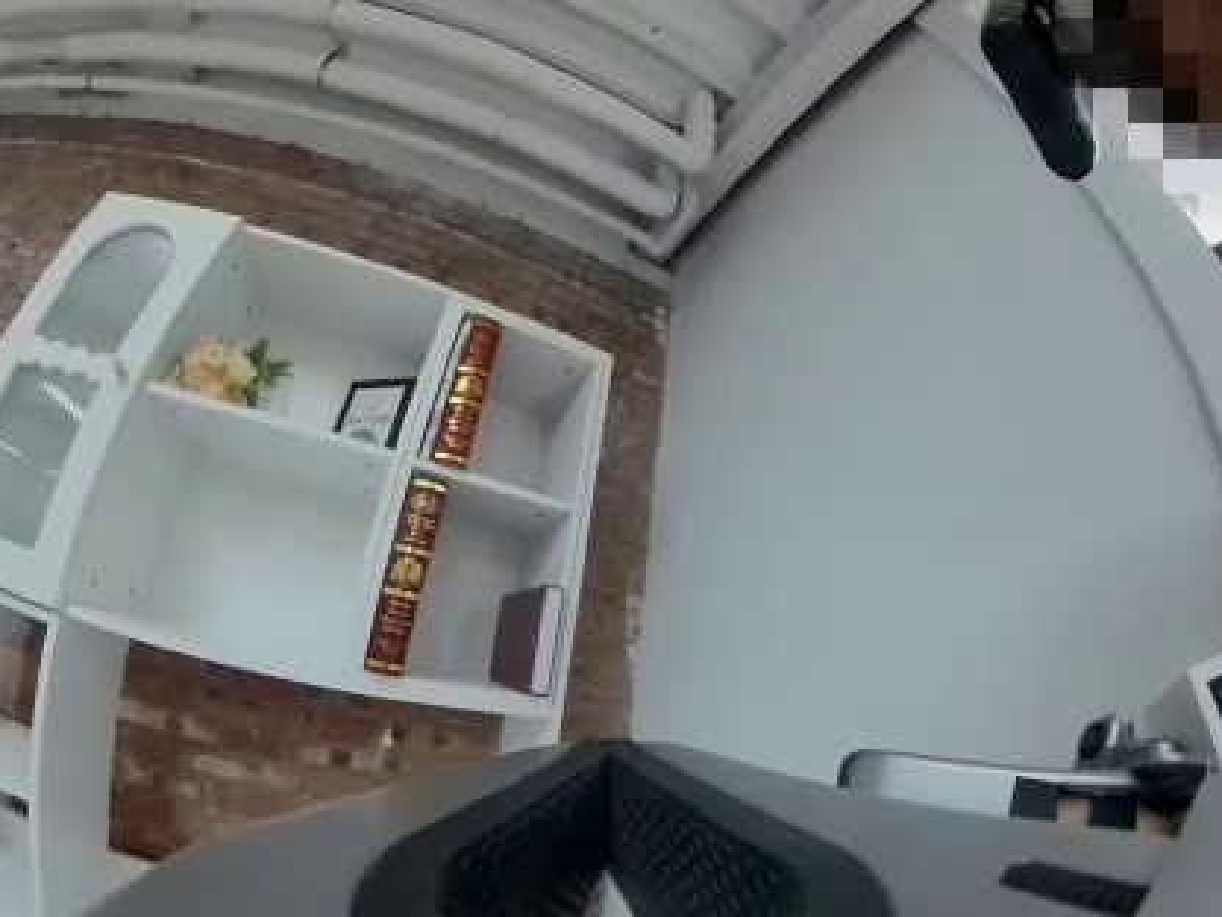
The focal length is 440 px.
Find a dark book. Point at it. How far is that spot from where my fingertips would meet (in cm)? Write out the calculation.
Where the fingertips would meet: at (629, 723), depth ~ 11.0 cm
Dark book: at (406, 565), depth ~ 55.8 cm
Forward = object depth - fingertip depth = 55.8 - 11.0 = 44.8 cm
Right of the fingertips ~ -26.3 cm
Down from the fingertips ~ 0.8 cm
Straight-line distance = sqrt(forward**2 + right**2 + down**2) = sqrt(44.8**2 + (-26.3)**2 + 0.8**2) = 52.0 cm
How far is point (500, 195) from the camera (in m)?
1.167
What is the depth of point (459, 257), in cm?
106.7
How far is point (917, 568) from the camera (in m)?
0.533
